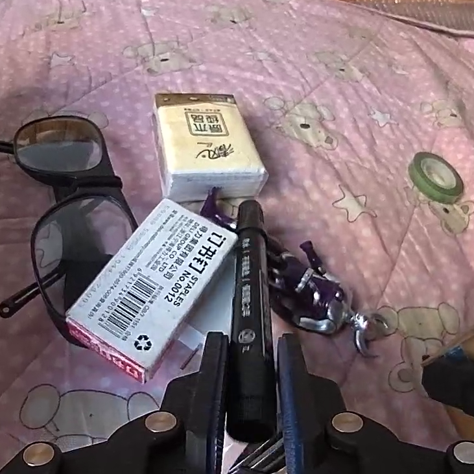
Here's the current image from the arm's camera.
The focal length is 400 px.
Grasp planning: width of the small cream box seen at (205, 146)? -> 54 millimetres
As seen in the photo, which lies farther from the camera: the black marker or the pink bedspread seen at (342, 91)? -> the pink bedspread
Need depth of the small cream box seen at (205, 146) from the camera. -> 212 millimetres
